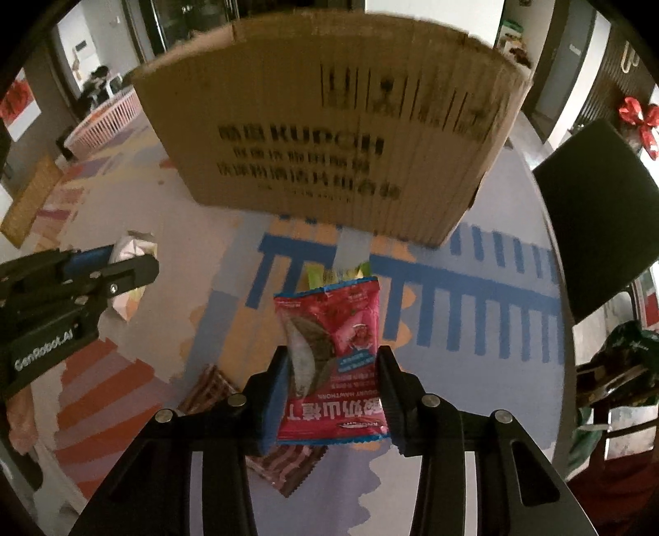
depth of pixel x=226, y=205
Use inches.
From where the picture was taken, pixel x=226, y=205 is about 8.3 inches away.
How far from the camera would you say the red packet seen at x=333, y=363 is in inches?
Along the camera's viewing axis, the red packet seen at x=333, y=363 is 4.2 inches out.
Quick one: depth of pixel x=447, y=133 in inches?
The distance between the lens and pixel x=447, y=133 is 3.8 inches.
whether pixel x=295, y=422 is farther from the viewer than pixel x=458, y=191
nope
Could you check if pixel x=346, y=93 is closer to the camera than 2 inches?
nope
